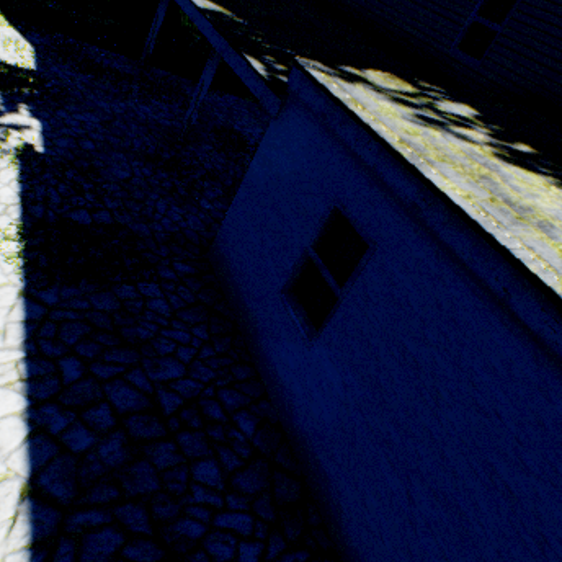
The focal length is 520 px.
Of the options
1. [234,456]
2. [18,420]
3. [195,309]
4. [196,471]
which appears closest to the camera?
[18,420]

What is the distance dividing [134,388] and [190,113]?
7.53m

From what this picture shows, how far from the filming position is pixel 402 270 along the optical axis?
16.8 ft

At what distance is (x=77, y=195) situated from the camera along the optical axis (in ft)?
27.6

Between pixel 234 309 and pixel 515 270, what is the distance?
177 inches

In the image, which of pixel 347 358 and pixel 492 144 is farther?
pixel 492 144

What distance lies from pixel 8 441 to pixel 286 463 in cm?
287

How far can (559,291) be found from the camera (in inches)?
147

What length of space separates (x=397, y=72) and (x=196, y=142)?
5047mm

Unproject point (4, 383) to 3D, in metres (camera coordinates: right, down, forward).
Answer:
(-2.72, 0.98, 5.21)

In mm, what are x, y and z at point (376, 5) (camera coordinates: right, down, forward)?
(2559, -7405, 13533)

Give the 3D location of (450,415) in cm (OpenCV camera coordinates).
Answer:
(143, 113, 452)

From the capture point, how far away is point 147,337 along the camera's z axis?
21.7ft

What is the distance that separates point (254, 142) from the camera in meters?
14.6

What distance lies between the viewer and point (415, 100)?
691 cm

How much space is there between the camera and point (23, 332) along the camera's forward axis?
5794mm

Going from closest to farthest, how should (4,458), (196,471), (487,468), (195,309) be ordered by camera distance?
1. (487,468)
2. (4,458)
3. (196,471)
4. (195,309)

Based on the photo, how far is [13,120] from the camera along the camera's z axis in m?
9.37

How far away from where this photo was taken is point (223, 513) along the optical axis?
5217 mm

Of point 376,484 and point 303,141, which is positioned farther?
point 303,141

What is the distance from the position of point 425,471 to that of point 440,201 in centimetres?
239

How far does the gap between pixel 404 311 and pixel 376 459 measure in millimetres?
1457
